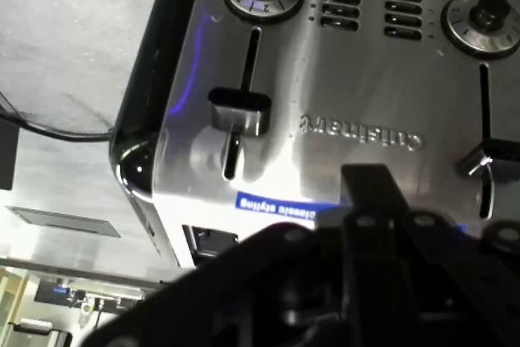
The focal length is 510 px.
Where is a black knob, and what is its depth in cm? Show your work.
Pixel: (491, 10)
Edges: (478, 0), (503, 25)
Size in the image = sqrt((503 - 478)^2 + (25 - 0)^2) = 35 px
Real size ≈ 2.1 cm
Depth = focal length * real size / size in the image = 510 * 2.1 / 35 = 30.6 cm
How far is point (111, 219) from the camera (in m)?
1.07
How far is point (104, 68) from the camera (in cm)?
53.2
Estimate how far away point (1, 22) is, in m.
0.48
